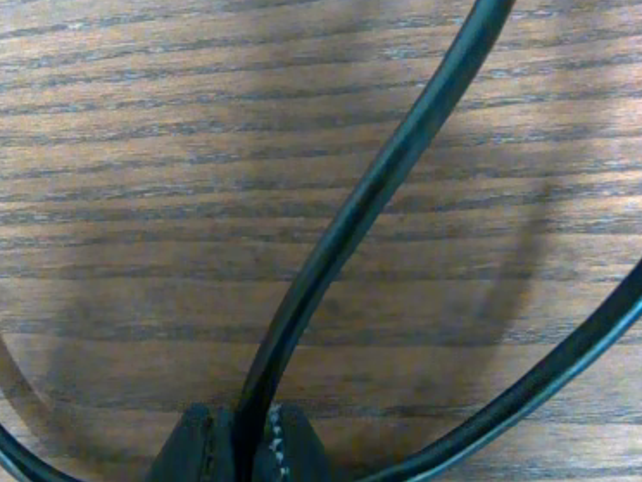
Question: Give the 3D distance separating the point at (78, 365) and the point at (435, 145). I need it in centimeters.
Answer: Approximately 7.8 centimeters

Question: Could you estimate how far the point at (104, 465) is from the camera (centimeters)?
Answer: Approximately 9.8 centimeters

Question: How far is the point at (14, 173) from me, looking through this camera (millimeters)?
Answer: Approximately 103 millimeters

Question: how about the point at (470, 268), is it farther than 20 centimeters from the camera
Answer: No

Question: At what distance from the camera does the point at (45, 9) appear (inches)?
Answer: Approximately 4.2 inches

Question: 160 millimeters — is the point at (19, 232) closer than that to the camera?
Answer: Yes

